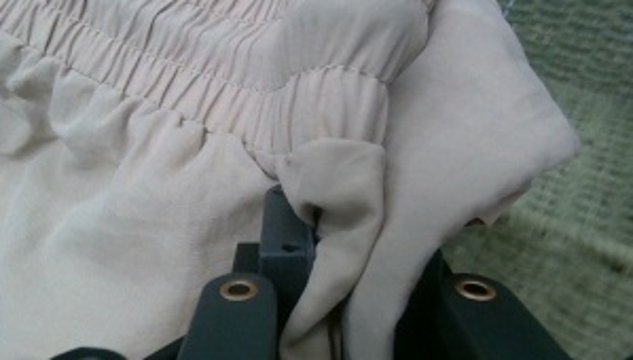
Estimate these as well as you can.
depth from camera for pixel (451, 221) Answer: Around 0.08 m.
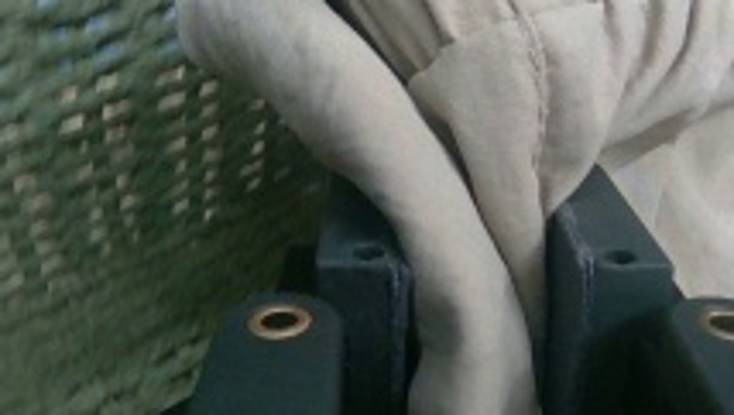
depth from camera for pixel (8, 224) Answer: Around 0.20 m.
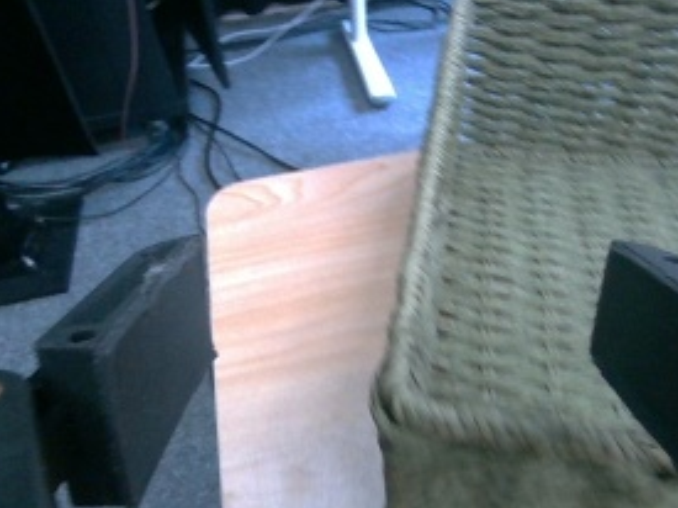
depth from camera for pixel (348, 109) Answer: Around 1.52 m.
